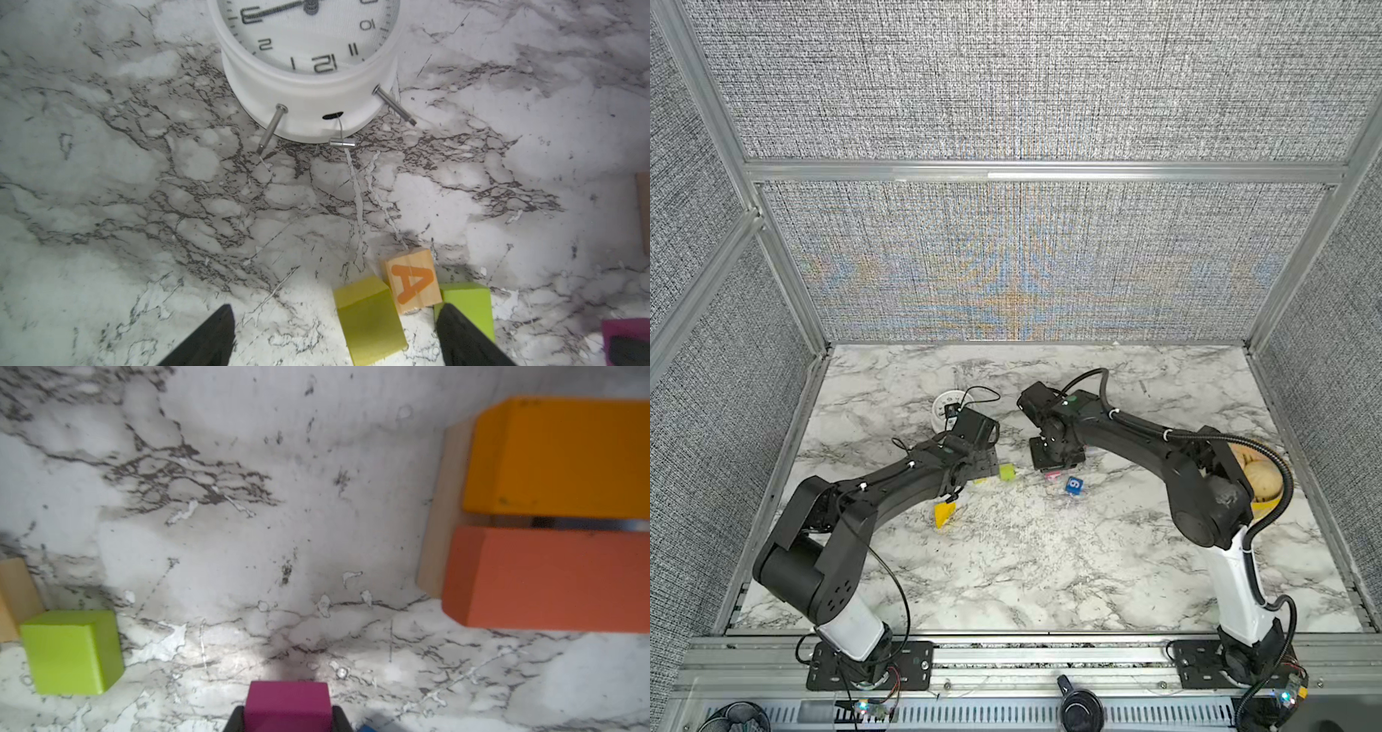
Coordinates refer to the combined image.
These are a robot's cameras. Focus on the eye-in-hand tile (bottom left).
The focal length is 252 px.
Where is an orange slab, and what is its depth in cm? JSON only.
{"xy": [552, 579], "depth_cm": 7.5}
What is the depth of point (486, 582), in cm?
7.6
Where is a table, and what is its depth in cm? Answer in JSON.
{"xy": [291, 517], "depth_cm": 10.2}
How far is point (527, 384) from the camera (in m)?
0.090
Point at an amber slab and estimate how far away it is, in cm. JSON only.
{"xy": [564, 454], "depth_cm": 6.8}
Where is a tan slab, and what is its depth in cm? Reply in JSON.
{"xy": [443, 517], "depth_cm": 9.1}
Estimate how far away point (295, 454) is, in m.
0.097
